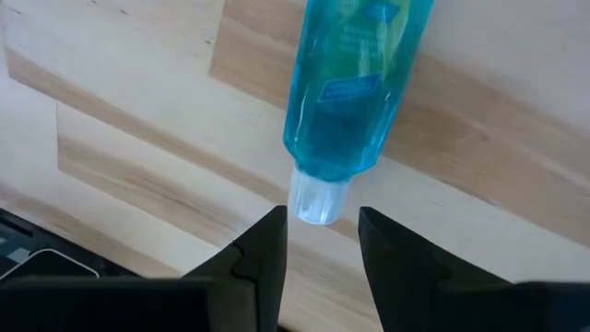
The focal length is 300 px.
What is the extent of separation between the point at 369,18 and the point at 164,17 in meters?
0.080

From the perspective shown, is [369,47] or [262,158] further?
[262,158]

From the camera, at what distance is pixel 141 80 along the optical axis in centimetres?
13.0

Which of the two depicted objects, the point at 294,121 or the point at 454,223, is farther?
the point at 454,223

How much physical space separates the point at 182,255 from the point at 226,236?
0.035 m

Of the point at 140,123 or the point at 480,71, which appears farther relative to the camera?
the point at 140,123

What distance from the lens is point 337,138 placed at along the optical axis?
0.322 ft

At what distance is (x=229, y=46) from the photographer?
11.4 centimetres

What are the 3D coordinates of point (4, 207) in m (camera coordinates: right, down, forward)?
(-0.189, 0.026, 0.192)

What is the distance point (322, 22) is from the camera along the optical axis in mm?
87

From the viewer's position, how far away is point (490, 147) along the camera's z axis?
10.8cm

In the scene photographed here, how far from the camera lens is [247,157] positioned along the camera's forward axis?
0.439 feet

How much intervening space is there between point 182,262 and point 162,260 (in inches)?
0.52

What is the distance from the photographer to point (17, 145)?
165 mm

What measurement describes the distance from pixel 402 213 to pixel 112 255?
0.581 feet

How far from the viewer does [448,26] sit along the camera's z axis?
0.095 m

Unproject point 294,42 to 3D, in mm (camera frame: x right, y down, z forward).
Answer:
(0, -45, 108)
